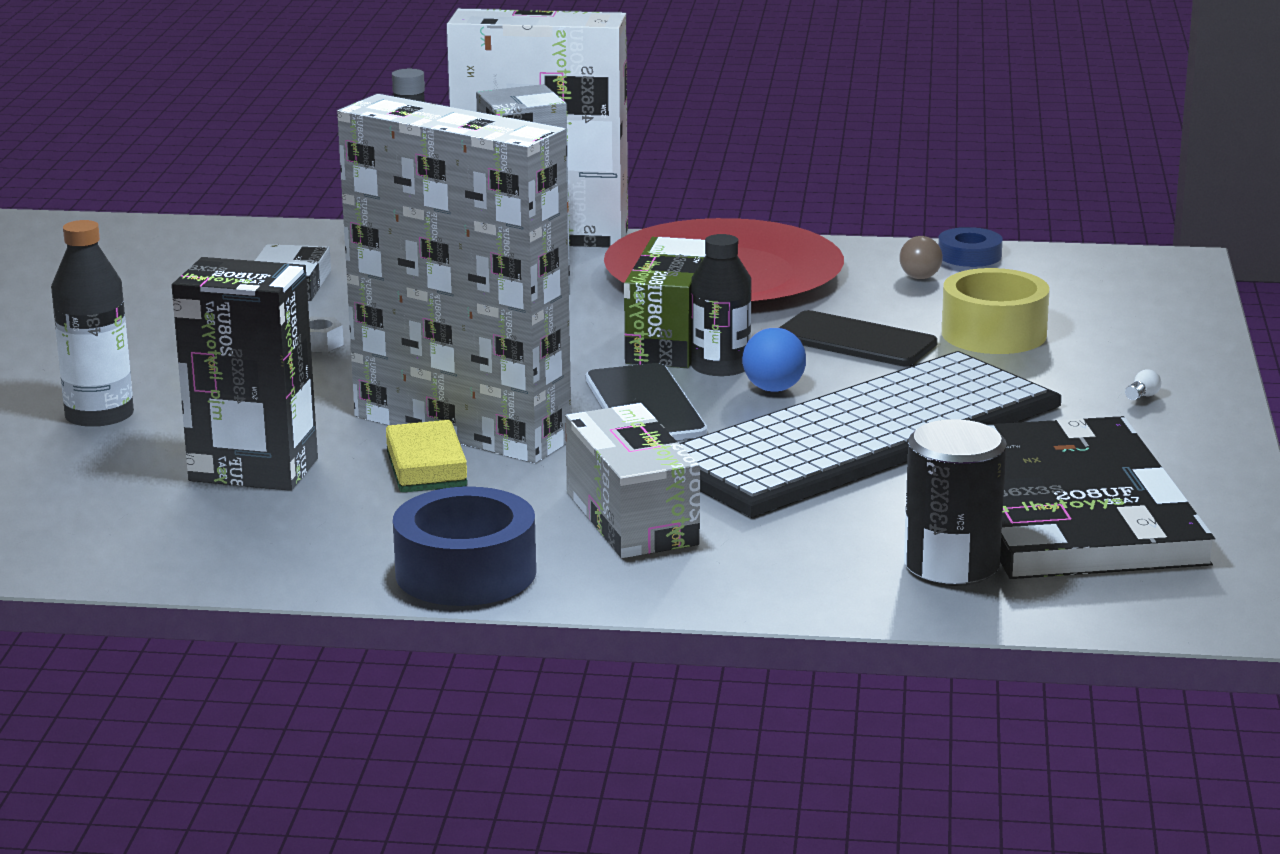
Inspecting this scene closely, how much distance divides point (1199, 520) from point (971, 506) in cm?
20.4

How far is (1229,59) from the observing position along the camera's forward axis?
4.41 meters

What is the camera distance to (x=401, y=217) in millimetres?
2174

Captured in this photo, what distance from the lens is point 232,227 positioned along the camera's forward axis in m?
2.74

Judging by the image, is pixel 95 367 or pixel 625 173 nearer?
pixel 95 367

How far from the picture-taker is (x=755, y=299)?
2491mm

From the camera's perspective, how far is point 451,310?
85.85 inches

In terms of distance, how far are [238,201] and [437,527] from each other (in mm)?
3081

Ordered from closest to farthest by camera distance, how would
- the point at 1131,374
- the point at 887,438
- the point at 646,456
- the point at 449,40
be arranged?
the point at 646,456 < the point at 887,438 < the point at 1131,374 < the point at 449,40

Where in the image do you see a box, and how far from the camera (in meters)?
(633, 480), 2.005 meters

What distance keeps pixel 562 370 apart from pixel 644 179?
9.655 ft

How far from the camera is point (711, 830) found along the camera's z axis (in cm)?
297.7

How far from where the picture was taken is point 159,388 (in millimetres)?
2346

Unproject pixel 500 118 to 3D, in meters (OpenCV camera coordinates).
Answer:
(-0.115, -0.255, 2.145)

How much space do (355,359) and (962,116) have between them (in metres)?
3.39

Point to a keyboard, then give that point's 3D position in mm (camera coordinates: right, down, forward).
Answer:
(855, 431), at (183, 4, 2207)

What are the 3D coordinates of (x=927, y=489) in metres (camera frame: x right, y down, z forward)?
(0.217, 0.047, 1.956)

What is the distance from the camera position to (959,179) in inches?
200.45

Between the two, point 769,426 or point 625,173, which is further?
point 625,173
